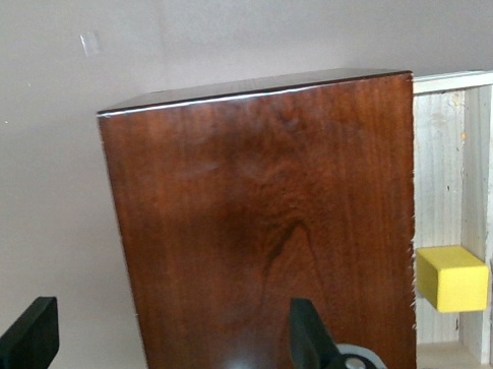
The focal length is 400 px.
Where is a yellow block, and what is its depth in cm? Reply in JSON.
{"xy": [453, 279], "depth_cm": 38.6}
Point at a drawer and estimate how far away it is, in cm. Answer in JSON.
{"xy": [455, 156], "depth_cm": 40.6}
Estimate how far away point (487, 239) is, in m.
0.39
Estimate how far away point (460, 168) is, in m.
0.41
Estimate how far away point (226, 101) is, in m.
0.32
